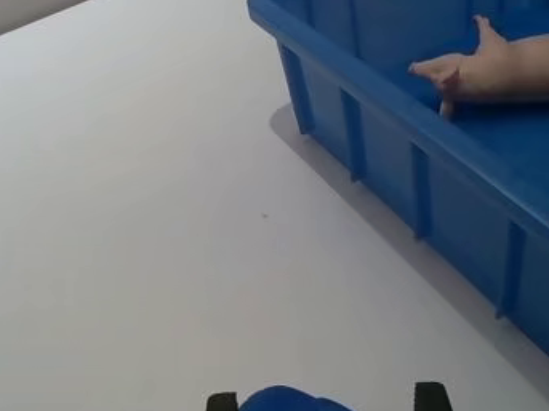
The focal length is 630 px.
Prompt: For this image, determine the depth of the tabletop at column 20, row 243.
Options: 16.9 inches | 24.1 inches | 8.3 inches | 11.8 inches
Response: 11.8 inches

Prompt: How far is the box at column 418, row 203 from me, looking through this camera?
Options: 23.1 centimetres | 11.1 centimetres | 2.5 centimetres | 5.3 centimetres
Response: 23.1 centimetres

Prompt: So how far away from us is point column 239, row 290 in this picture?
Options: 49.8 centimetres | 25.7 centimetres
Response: 25.7 centimetres

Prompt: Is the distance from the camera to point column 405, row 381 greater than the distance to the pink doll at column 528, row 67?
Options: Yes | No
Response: No

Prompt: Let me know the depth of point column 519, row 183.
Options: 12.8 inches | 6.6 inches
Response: 6.6 inches

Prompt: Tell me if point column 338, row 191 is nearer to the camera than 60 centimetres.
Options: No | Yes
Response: Yes

